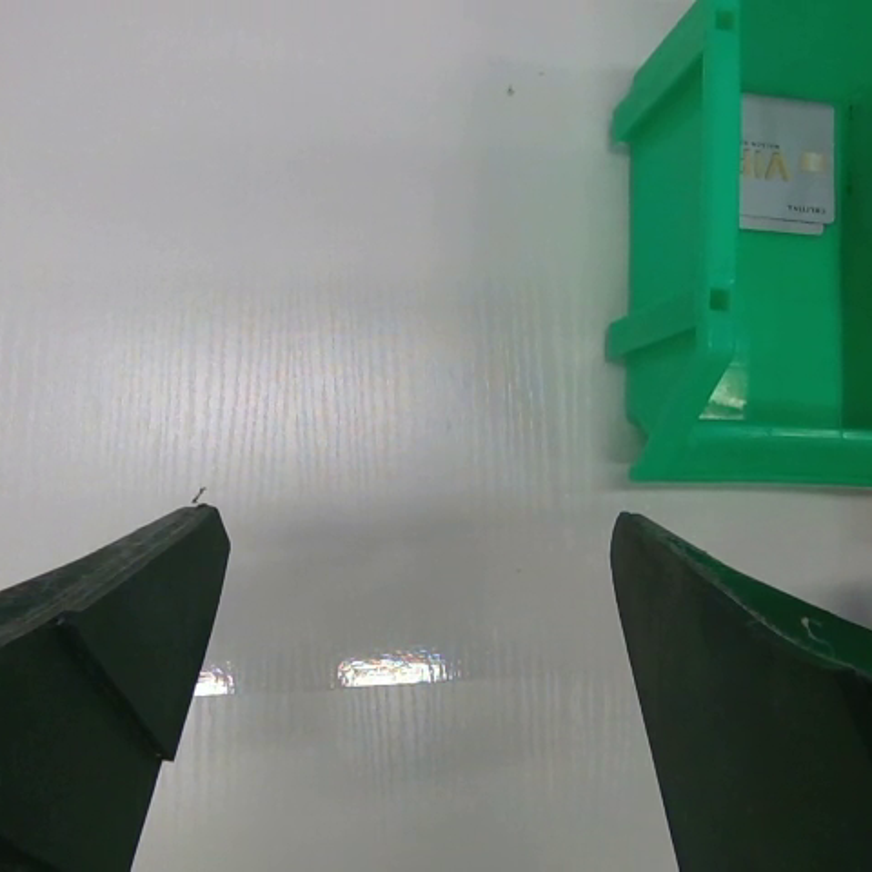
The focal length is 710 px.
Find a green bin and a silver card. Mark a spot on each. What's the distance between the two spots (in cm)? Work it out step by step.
Green bin: pixel (669, 327), depth ≈ 23.9 cm
Silver card: pixel (785, 164), depth ≈ 30.3 cm
Offset in the image plane ≈ 10.8 cm
Depth offset = 30.3 - 23.9 = 6.4 cm
Total distance = √(offset in the image plane² + depth offset²) = √(10.8² + 6.4²) = 12.6 cm
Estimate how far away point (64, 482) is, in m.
0.255
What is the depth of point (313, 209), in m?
0.275
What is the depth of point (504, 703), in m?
0.277
